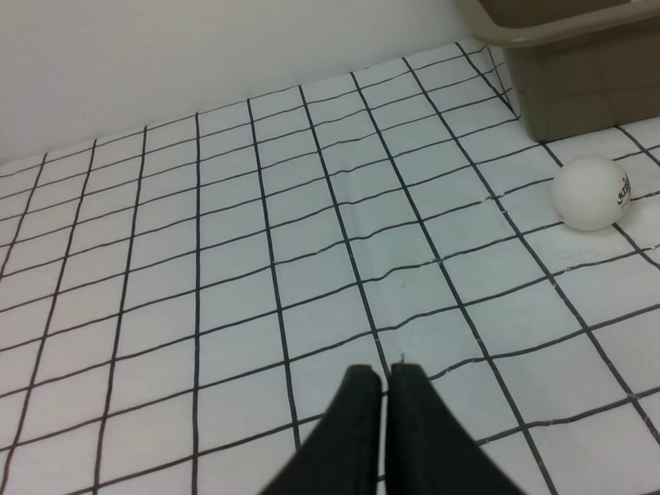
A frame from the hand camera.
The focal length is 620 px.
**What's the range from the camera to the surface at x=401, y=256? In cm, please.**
Somewhere near 34.9 cm.

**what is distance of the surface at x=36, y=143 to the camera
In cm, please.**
Close to 56.8 cm.

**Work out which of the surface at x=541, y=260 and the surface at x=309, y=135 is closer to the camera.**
The surface at x=541, y=260 is nearer.

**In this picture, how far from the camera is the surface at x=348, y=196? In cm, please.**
That's 40.6 cm.

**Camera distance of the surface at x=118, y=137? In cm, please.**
I'd say 54.7 cm.

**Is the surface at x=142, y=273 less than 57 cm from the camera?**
Yes.

